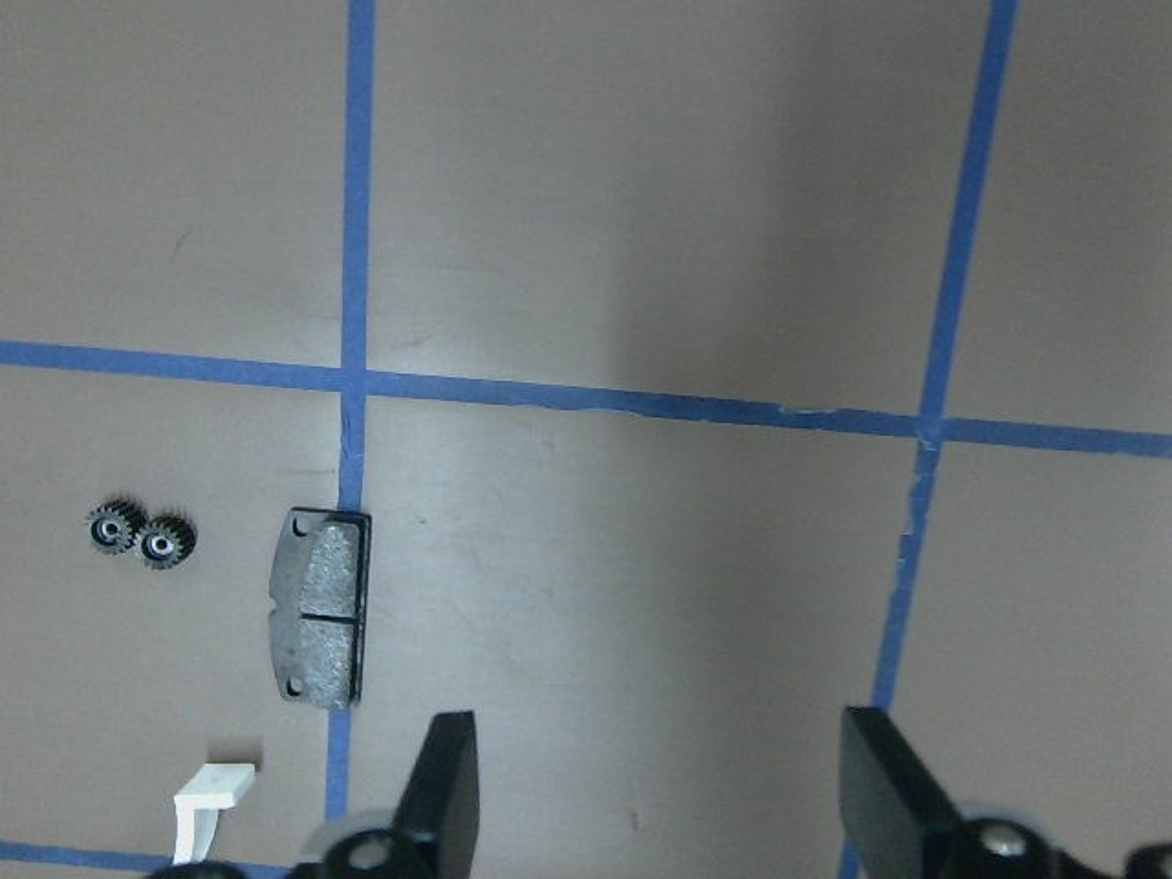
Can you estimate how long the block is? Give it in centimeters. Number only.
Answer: 9.0
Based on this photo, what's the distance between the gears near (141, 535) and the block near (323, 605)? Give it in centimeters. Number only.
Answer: 8.1
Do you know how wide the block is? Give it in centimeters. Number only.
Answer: 4.2
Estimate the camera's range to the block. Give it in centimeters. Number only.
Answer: 36.5
